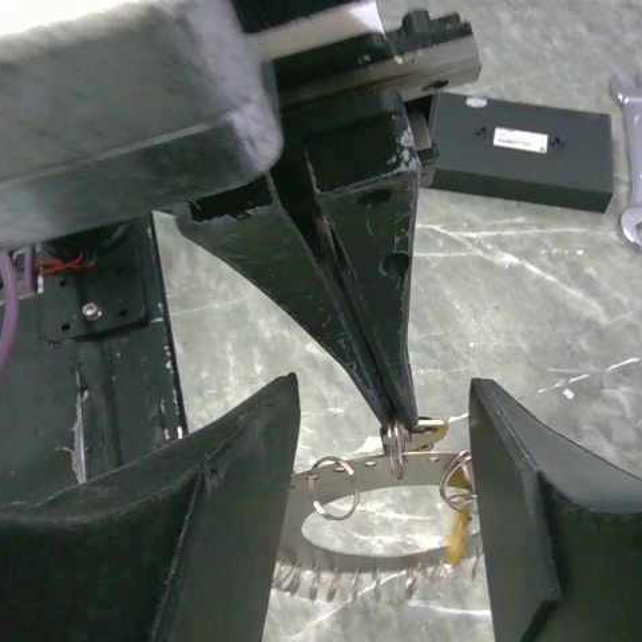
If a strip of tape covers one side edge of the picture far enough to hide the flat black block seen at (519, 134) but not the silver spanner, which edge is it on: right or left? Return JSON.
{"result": "left"}
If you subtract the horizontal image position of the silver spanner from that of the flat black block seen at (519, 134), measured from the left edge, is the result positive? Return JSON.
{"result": "no"}
